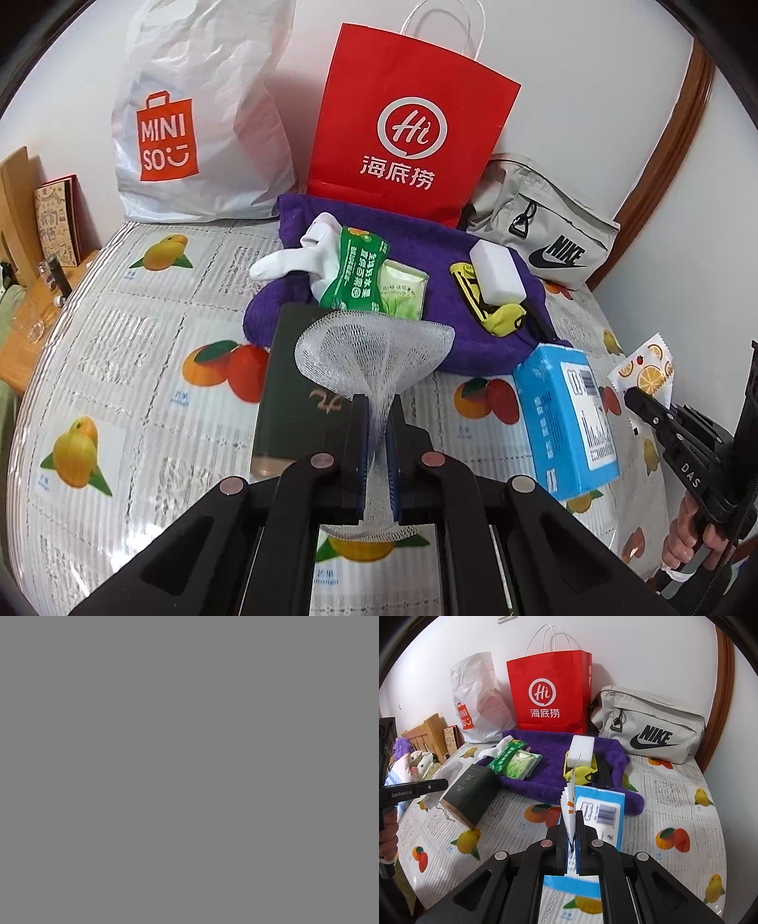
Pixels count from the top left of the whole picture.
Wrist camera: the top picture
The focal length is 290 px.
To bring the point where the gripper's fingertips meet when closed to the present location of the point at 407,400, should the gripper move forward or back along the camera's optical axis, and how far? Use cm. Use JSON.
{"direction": "forward", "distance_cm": 11.9}

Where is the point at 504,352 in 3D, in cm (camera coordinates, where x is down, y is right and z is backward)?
(2.3, 13.0, -27.2)

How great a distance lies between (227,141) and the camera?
216mm

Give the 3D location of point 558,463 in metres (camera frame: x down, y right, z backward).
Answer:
(0.122, 0.168, -0.206)

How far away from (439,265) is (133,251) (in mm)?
401

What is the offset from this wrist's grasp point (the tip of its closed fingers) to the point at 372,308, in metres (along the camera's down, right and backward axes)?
(-0.053, -0.002, -0.118)

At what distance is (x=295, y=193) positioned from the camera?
36.4cm

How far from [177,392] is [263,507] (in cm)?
18.0

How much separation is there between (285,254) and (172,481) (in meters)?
0.206

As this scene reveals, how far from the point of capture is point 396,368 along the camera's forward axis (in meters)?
0.127

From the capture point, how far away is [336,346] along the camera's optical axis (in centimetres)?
13.1

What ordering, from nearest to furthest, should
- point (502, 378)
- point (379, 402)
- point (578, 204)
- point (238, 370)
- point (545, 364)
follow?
point (379, 402) → point (238, 370) → point (545, 364) → point (502, 378) → point (578, 204)

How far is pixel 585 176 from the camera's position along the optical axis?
1.443 ft

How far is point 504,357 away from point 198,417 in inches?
11.16

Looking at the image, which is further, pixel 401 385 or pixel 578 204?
pixel 578 204

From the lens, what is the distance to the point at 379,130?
0.961ft

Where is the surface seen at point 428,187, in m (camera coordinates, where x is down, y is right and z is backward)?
(-0.189, 0.072, -0.353)

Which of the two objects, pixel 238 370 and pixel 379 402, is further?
pixel 238 370

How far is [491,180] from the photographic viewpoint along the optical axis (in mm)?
391

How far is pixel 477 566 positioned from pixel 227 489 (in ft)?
0.210

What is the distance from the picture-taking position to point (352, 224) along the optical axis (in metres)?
0.360

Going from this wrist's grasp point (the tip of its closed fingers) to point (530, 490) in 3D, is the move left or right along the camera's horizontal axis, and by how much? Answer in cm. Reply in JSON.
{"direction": "right", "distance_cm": 4.2}

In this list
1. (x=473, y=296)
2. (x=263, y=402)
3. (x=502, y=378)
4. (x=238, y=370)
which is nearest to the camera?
(x=263, y=402)

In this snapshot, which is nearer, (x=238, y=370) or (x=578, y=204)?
(x=238, y=370)

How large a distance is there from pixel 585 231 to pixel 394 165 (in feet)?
1.205

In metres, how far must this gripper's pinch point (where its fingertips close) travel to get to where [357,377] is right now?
0.017

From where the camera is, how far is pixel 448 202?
372 mm
